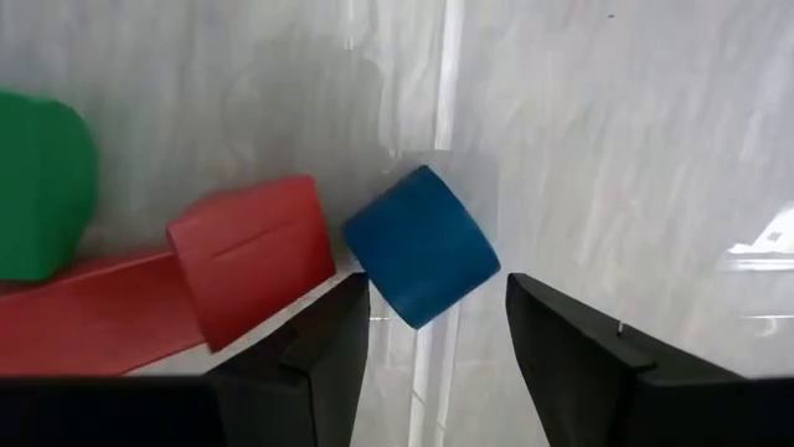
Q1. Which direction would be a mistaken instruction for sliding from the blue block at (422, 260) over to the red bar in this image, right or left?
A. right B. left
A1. A

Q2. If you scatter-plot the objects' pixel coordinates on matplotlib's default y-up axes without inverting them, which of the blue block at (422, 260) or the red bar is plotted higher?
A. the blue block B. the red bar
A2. B

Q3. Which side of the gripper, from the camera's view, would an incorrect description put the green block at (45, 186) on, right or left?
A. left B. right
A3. B

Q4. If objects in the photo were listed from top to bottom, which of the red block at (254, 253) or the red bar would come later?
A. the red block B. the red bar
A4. B

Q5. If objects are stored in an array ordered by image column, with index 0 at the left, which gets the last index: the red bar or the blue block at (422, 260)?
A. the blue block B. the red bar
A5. A

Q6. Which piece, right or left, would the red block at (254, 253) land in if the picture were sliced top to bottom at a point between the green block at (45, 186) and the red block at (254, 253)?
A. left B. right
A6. B

